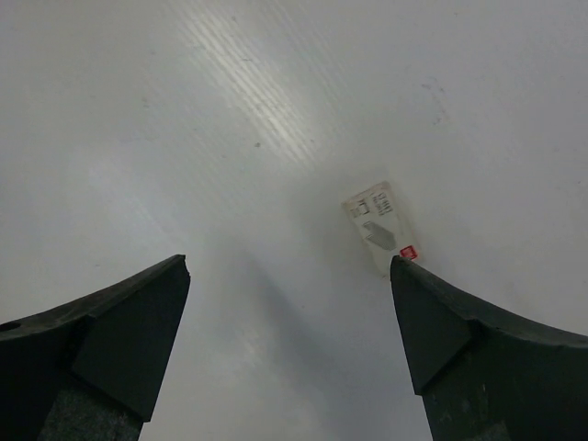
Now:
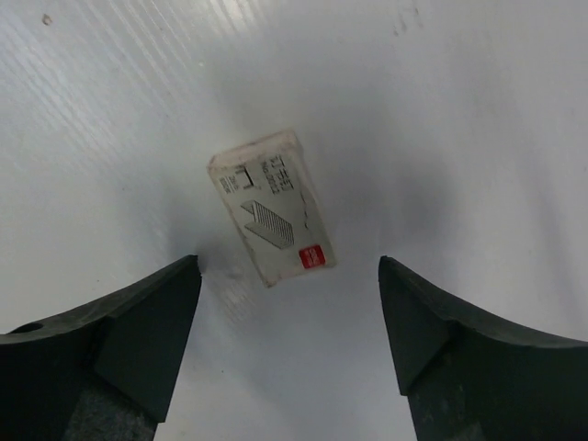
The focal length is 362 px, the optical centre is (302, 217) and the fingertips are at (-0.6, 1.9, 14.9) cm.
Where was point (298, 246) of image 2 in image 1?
[399, 247]
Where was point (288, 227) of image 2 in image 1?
[392, 236]
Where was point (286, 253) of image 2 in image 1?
[392, 253]
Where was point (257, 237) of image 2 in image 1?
[374, 244]
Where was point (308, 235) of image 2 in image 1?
[404, 239]
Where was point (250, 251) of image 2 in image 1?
[370, 254]
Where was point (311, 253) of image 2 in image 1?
[408, 251]
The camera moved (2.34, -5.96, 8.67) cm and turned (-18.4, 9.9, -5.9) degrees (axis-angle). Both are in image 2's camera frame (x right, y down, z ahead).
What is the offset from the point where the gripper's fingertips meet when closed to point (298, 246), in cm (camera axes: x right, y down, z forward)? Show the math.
Match in image 1: (399, 247)
Lens distortion: small
Without the rotation = (399, 247) rotated by (18.4, -9.9, 5.9) degrees = (338, 136)
Shift in y = 136 - 246 = -110 px
Pixels from centre = 136 - 217 = -81 px
Depth = (focal length × move down - pixels from centre × move ahead) / shift = (362 × (-5.96) - (-81) × 8.67) / (-110) = (-2157.52 - (-702.27)) / (-110) = -1455.25 / (-110) = 13.2 cm
Right of the camera = (x - centre x) × depth / focal length = (298 - 302) × 13.2 / 362 = -0.1 cm
Down from the camera = (y - centre y) × depth / focal length = (246 - 217) × 13.2 / 362 = 1.1 cm
Offset = (right, down, depth) - fingertips = (-0.1, 1.1, 13.2) - (-0.6, 1.9, 14.9) = (0.5, -0.8, -1.7) cm
Between the fingers? maybe
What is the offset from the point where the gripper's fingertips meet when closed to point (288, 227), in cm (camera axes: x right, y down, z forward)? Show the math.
Match in image 1: (392, 236)
Lens distortion: small
Without the rotation = (392, 236) rotated by (18.4, -9.9, 5.9) degrees = (333, 124)
Shift in y = 124 - 227 = -103 px
Pixels from centre = 124 - 217 = -93 px
Depth = (focal length × move down - pixels from centre × move ahead) / shift = (362 × (-5.96) - (-93) × 8.67) / (-103) = (-2157.52 - (-806.31)) / (-103) = -1351.21 / (-103) = 13.1 cm
Right of the camera = (x - centre x) × depth / focal length = (288 - 302) × 13.1 / 362 = -0.5 cm
Down from the camera = (y - centre y) × depth / focal length = (227 - 217) × 13.1 / 362 = 0.4 cm
Offset = (right, down, depth) - fingertips = (-0.5, 0.4, 13.1) - (-0.6, 1.9, 14.9) = (0.1, -1.5, -1.8) cm
Between the fingers? no
